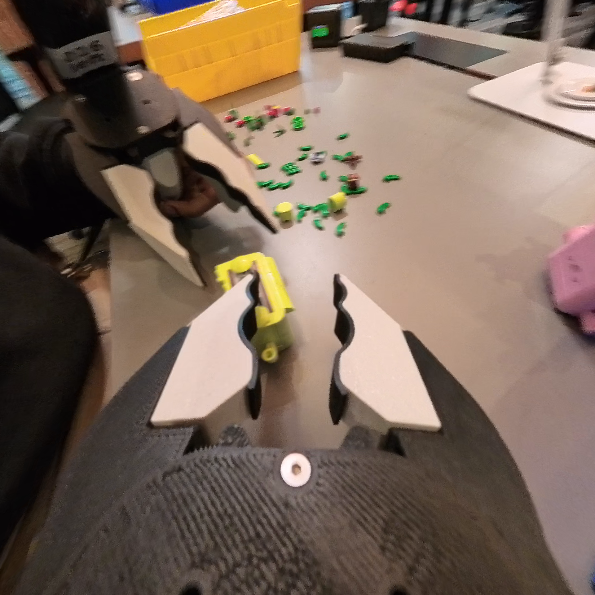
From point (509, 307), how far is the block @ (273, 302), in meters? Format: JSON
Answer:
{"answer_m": 0.168}
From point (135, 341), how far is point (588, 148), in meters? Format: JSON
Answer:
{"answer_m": 0.486}
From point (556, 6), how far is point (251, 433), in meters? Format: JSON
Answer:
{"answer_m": 0.547}
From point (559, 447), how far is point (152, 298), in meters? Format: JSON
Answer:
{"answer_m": 0.298}
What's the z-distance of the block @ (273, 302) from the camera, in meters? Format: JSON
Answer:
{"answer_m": 0.159}
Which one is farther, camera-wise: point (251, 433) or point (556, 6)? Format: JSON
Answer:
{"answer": "point (556, 6)"}
